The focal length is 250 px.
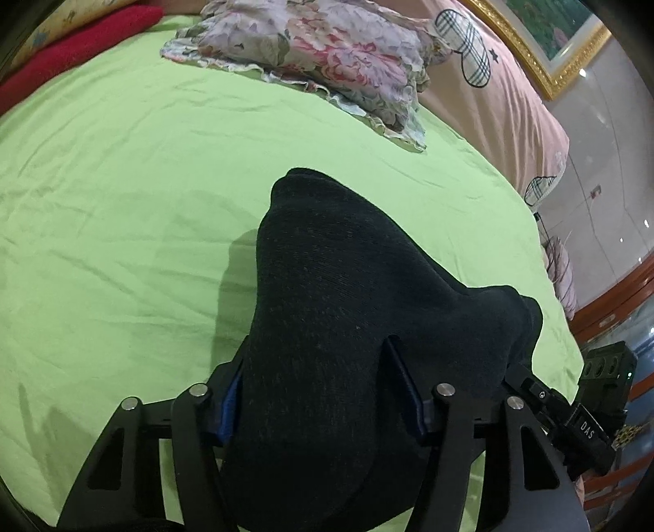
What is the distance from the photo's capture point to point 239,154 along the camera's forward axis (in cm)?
19.2

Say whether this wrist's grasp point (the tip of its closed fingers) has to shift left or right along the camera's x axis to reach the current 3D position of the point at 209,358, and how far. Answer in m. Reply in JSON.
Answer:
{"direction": "left", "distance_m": 0.059}

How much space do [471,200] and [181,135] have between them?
47.8 cm

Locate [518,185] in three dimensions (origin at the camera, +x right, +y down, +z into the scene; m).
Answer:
(0.678, -0.307, 0.636)

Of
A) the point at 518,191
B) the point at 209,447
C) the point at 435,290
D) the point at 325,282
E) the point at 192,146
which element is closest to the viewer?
the point at 209,447

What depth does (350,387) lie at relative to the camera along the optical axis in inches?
3.33

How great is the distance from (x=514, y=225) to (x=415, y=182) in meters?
0.39

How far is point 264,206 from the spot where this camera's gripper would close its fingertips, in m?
0.11

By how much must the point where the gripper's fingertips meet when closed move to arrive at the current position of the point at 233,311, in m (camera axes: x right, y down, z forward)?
(-0.050, -0.014, 0.006)

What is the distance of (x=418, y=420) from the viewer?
65mm

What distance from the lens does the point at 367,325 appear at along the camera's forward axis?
0.10m

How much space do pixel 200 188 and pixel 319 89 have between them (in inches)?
11.49

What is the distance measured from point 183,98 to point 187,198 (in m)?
0.15

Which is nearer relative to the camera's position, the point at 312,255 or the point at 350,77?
the point at 312,255

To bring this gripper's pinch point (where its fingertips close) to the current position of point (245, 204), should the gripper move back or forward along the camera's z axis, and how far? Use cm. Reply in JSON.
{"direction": "forward", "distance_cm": 4.3}

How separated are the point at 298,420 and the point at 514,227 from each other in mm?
670

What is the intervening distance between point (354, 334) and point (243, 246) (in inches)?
3.84

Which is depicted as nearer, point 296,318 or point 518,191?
point 296,318

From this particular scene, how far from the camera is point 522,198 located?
677 mm

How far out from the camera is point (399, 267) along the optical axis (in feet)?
0.40

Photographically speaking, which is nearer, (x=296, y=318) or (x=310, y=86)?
(x=296, y=318)

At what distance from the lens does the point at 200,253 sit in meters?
0.14

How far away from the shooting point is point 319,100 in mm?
313

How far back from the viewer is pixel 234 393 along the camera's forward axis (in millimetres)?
77

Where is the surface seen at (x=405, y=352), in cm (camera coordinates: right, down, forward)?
(3.4, 3.1, 9.5)

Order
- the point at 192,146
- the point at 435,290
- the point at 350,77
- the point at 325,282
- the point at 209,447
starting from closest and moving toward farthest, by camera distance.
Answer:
the point at 209,447
the point at 325,282
the point at 435,290
the point at 192,146
the point at 350,77

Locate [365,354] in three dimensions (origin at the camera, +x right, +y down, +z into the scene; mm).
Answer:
(17, 31, 95)
